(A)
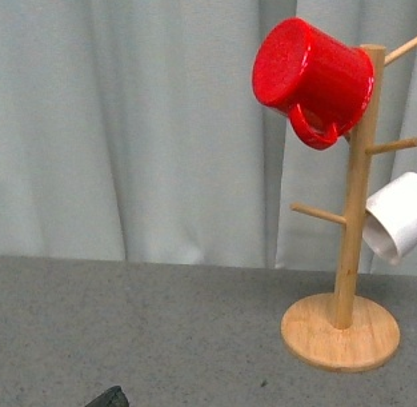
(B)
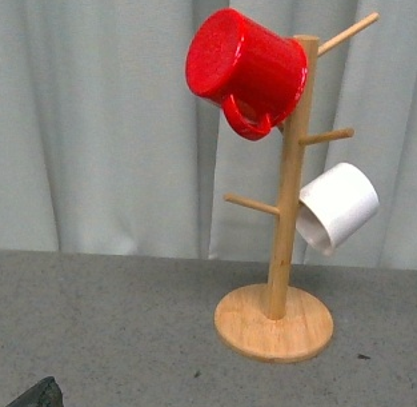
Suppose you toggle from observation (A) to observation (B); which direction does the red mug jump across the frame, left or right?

Left

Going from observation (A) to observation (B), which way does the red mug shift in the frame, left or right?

Left

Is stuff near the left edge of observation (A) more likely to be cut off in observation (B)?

Yes

